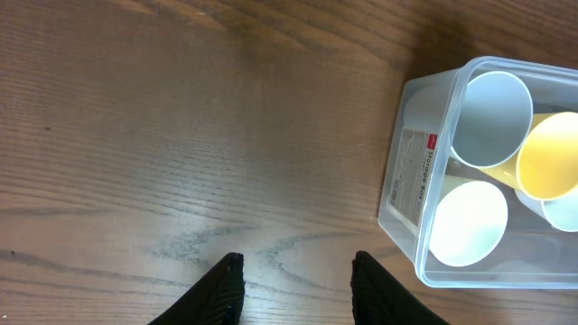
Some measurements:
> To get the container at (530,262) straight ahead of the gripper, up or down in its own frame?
Down.
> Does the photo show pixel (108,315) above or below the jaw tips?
Below.
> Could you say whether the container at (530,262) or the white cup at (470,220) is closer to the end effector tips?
The white cup.
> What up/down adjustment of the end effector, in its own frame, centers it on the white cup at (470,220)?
8.1 cm down.
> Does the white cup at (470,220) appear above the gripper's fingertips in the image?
Yes.
